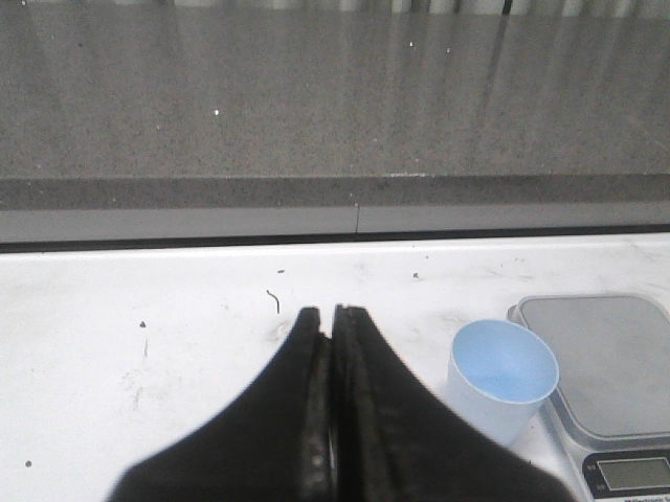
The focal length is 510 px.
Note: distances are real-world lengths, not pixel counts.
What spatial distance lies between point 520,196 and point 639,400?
0.25 metres

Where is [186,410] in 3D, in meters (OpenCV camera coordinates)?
(-0.121, 0.148, 0.419)

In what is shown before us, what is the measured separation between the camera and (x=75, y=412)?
0.41 metres

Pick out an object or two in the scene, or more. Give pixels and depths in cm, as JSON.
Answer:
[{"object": "scale", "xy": [602, 361], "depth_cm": 43.2}, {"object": "cup", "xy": [503, 378], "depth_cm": 42.7}]

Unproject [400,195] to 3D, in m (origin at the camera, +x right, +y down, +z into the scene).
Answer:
(0.071, -0.036, 0.562)

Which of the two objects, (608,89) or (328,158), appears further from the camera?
(608,89)

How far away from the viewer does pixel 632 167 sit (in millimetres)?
582

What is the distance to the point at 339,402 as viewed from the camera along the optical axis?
0.324ft

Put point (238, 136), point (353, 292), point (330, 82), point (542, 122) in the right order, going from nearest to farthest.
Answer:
point (353, 292) → point (238, 136) → point (542, 122) → point (330, 82)

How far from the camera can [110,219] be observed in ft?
1.80

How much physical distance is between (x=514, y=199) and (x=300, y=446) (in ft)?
1.83

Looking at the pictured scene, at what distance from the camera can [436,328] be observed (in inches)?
19.76

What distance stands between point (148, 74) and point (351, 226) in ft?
1.24

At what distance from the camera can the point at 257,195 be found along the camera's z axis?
0.54 meters

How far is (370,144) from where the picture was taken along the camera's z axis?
0.59 meters

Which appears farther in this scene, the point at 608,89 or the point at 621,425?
the point at 608,89

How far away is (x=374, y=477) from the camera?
0.07 metres
